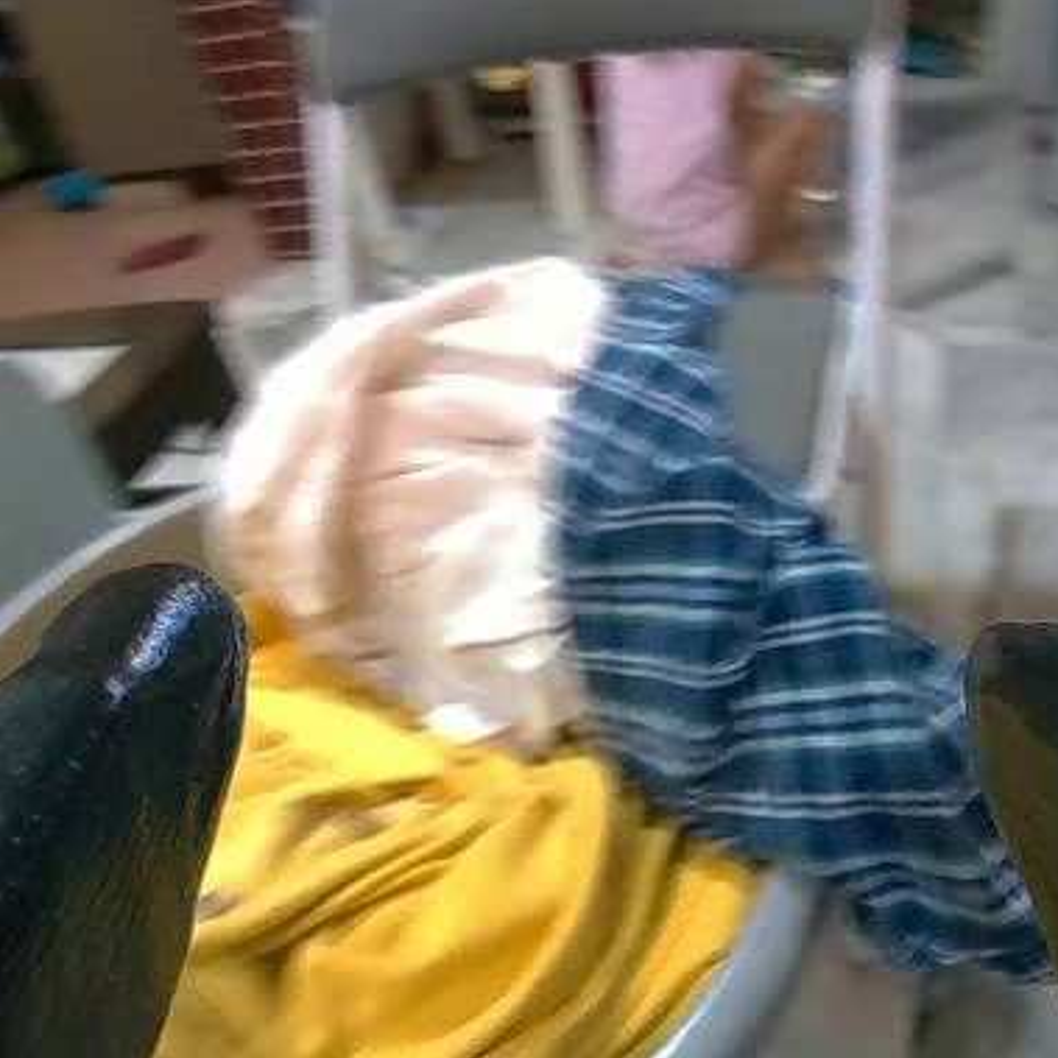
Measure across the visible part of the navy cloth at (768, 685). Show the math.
True size ≈ 17.7 cm
Opposite edges: (583, 372), (936, 968)
Size in pixels = √((936 − 583)² + (968 − 372)²) = 693 px
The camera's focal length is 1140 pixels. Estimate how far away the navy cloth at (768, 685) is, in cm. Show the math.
Distance from the camera = focal length × true size ÷ size in pixels = 1140 × 17.7 ÷ 693 = 29.1 cm
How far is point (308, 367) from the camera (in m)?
0.396
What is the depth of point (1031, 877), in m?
0.094
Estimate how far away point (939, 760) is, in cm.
25.1
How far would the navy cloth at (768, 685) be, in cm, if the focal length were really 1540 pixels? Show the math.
Distance from the camera = focal length × true size ÷ size in pixels = 1540 × 17.7 ÷ 693 = 39.3 cm
